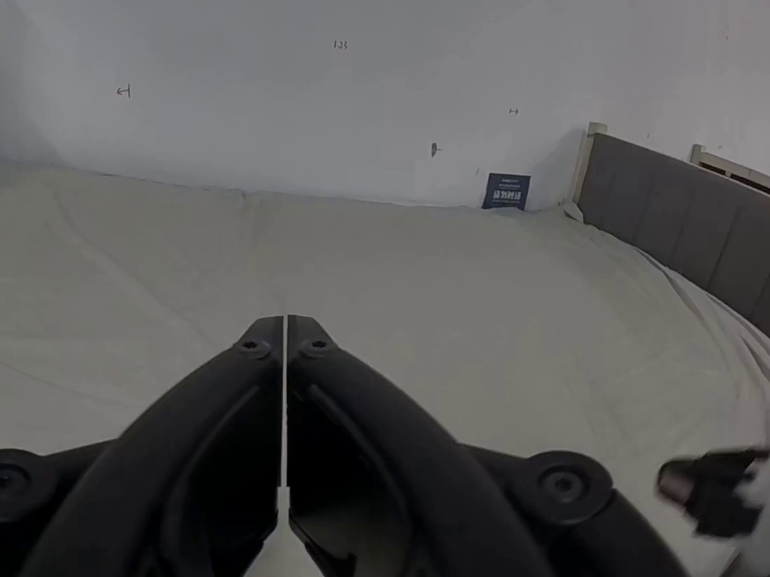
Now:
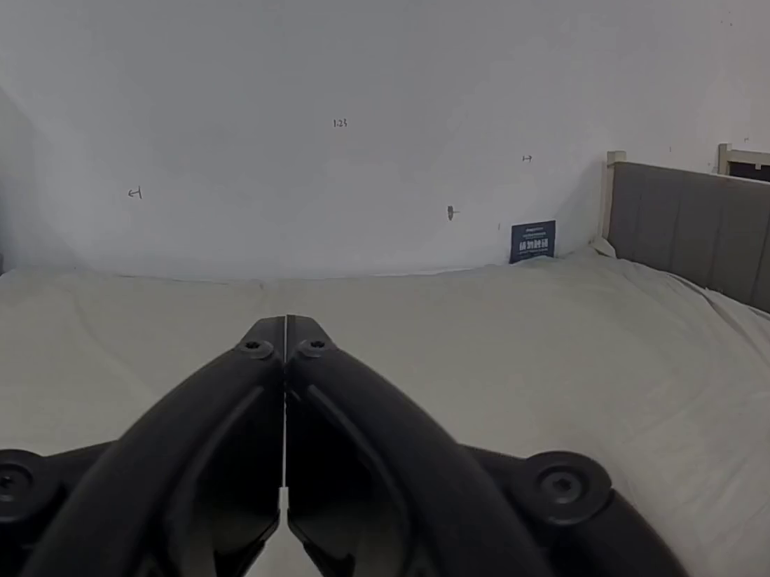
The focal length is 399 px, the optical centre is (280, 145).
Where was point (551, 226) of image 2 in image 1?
[526, 181]
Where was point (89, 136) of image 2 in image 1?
[82, 29]
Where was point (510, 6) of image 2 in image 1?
out of view
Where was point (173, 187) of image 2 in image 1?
[164, 88]
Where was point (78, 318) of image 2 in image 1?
[58, 213]
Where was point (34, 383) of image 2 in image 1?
[15, 275]
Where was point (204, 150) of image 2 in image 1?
[200, 55]
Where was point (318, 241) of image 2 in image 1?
[302, 159]
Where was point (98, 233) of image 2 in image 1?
[81, 130]
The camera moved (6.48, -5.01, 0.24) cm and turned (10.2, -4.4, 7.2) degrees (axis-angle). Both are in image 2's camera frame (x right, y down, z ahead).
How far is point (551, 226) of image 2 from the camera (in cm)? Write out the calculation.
In image 1: (526, 181)
Lens distortion: too large to triangulate
Depth by eye: about 112.6 cm
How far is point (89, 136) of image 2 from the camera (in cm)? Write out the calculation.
In image 1: (82, 29)
Lens distortion: too large to triangulate
Depth by eye: about 120.7 cm
